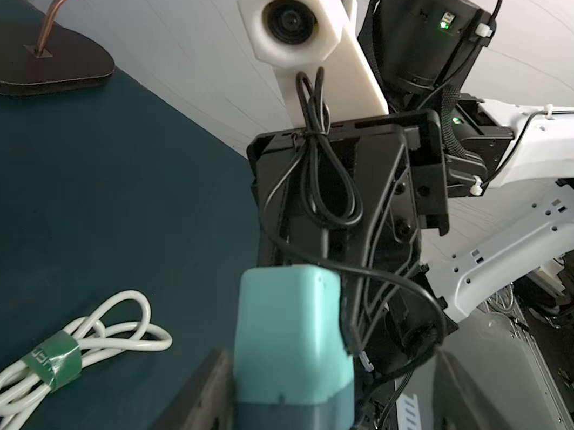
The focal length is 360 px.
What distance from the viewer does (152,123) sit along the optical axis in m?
0.598

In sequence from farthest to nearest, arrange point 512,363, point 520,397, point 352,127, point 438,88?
point 512,363
point 520,397
point 438,88
point 352,127

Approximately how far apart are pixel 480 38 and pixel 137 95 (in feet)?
1.861

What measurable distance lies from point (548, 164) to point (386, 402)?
337mm

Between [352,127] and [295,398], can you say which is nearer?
[295,398]

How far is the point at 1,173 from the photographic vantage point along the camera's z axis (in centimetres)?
40.9

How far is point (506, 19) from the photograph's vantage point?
531 mm

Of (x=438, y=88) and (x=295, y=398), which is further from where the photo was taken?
(x=438, y=88)

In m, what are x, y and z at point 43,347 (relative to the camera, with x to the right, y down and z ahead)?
(-0.180, 0.090, 0.312)

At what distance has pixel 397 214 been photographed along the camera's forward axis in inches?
6.56

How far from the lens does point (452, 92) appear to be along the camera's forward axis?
212 mm

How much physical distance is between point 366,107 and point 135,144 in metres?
0.464

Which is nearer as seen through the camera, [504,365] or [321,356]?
[321,356]

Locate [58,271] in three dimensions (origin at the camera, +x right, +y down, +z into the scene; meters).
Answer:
(-0.211, 0.046, 0.380)

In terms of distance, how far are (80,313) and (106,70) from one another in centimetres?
37.9

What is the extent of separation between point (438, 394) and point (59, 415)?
0.321m

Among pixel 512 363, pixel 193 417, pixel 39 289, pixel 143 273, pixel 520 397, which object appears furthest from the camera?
pixel 512 363

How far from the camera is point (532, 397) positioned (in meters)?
0.718

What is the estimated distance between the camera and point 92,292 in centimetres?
38.4

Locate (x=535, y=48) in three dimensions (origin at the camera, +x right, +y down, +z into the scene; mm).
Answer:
(425, -265, 545)

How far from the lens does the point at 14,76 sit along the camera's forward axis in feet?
1.543

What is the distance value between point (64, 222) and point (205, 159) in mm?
242

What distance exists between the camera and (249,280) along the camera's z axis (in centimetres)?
10.1
